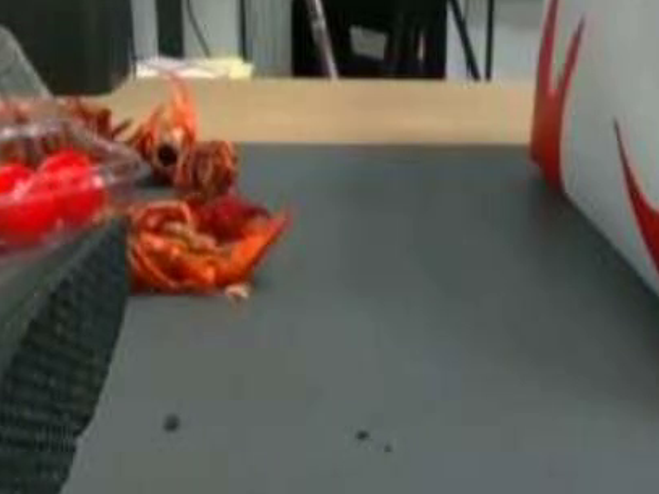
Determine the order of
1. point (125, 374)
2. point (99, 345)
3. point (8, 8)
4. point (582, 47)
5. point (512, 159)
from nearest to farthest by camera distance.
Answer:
point (99, 345), point (125, 374), point (582, 47), point (512, 159), point (8, 8)

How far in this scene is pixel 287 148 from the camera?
55.5cm

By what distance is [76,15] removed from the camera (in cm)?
70.5

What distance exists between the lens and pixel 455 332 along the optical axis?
311mm

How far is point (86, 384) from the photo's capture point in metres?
0.111

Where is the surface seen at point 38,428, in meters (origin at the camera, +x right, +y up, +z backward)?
(-0.035, -0.016, -0.097)

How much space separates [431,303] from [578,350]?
0.067 m

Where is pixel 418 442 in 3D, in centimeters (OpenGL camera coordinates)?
(2.8, -4.6, -24.8)

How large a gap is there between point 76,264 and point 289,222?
321mm

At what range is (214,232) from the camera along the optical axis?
0.368 metres

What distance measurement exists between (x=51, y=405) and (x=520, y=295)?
0.266 meters

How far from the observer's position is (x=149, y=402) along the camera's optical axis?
0.906 ft

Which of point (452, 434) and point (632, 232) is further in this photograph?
point (632, 232)

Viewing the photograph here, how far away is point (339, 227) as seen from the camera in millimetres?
417

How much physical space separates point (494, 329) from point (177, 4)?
4.062ft

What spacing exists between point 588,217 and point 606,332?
10.1 centimetres

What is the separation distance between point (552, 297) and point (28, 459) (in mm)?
276

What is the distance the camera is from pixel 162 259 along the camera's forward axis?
34.8 centimetres

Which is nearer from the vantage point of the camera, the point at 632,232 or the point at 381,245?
the point at 632,232

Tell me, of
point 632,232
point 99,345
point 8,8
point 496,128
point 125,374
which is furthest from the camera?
point 8,8

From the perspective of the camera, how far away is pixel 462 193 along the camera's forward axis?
18.14 inches

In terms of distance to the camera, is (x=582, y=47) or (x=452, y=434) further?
(x=582, y=47)

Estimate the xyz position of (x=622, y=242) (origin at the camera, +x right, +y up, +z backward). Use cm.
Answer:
(13.5, 0.2, -35.3)
